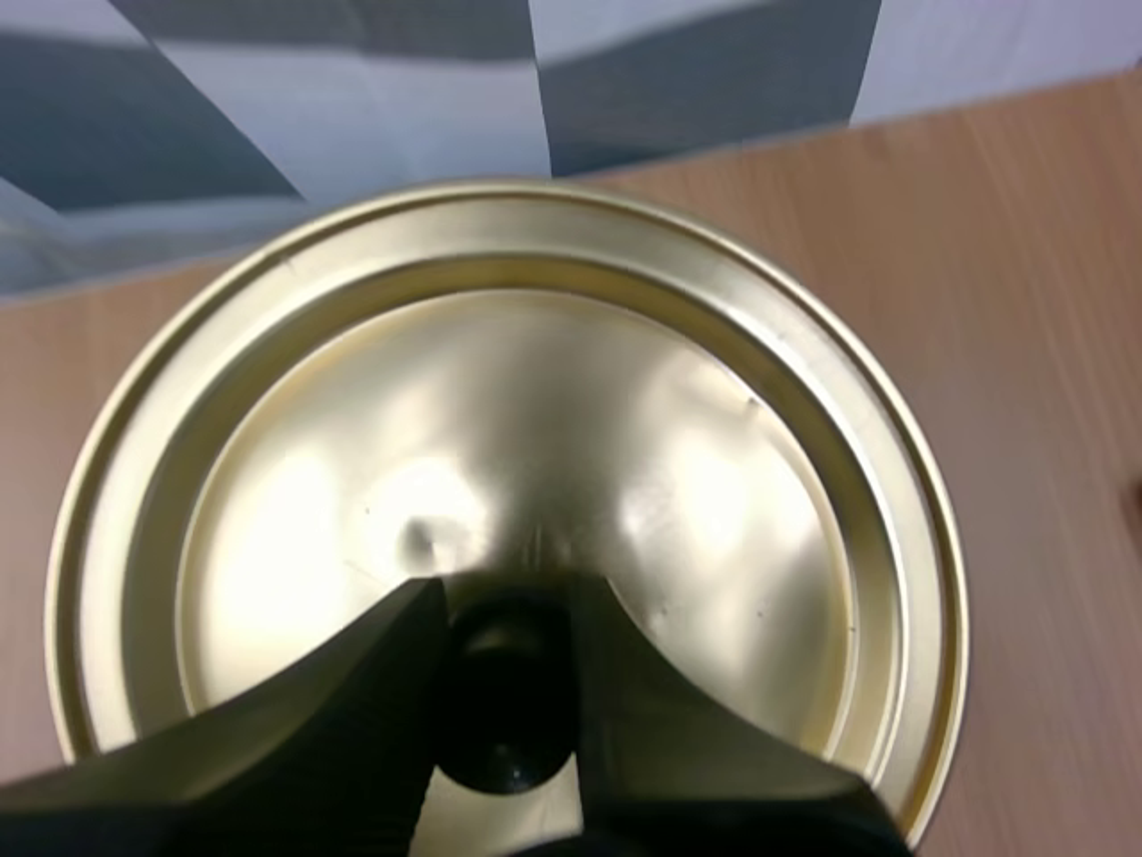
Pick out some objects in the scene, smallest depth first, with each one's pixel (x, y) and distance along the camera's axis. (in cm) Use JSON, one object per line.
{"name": "gold metal plate", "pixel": [470, 384], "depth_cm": 14.4}
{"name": "gray white checkered cloth", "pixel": [134, 133], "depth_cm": 35.3}

